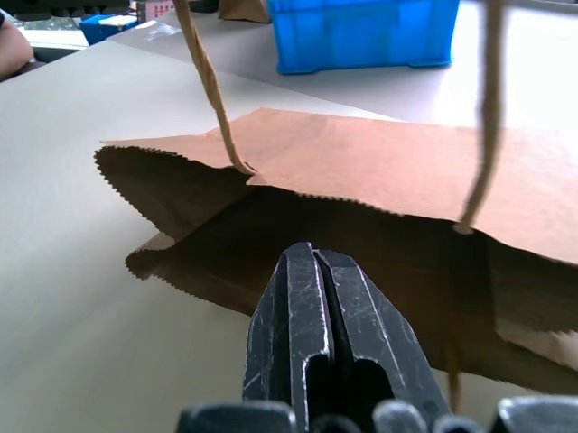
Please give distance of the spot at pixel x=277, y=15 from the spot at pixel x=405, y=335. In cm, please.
approximately 35.7 cm
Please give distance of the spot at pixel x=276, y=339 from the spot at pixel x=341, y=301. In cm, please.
approximately 1.4 cm
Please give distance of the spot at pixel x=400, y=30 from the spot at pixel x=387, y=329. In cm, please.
approximately 35.4 cm
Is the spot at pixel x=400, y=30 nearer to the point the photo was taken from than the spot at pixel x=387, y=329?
no
